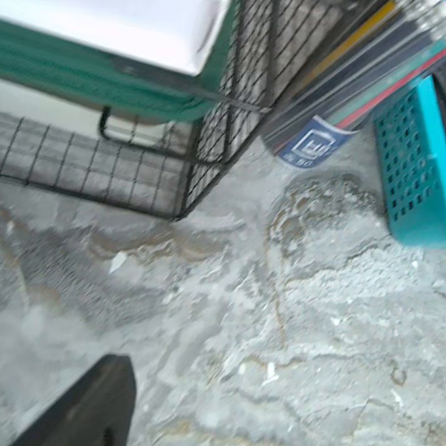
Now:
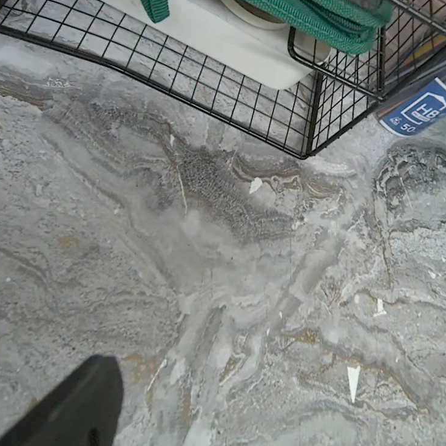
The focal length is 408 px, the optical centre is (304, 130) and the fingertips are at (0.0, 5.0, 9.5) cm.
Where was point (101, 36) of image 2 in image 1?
out of view
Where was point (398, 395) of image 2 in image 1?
out of view
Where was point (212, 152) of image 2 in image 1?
[63, 232]
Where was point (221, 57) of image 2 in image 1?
[64, 126]
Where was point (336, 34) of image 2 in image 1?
[161, 103]
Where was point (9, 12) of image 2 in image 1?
out of view
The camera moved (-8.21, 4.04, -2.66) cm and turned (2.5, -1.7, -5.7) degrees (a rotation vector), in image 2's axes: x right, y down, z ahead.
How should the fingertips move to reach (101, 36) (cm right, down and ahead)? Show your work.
In image 1: out of view, so can't triangulate
Estimated depth ≈ 25.8 cm
Right of the camera ≈ -12.8 cm
Down from the camera ≈ -5.6 cm
From the fingertips = (right, down, depth) − fingertips = (-12.8, -5.6, 25.8) − (0.0, 5.0, 9.5) = (-12.8, -10.6, 16.3) cm
Is that point where the fingertips would close? no
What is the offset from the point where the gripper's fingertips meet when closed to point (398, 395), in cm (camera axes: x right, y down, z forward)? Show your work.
In image 1: out of view, so can't triangulate
Estimated depth ≈ 26.5 cm
Right of the camera ≈ 6.2 cm
Down from the camera ≈ 16.1 cm
From the fingertips = (right, down, depth) − fingertips = (6.2, 16.1, 26.5) − (0.0, 5.0, 9.5) = (6.2, 11.1, 17.0) cm
Is that point where the fingertips would close? no
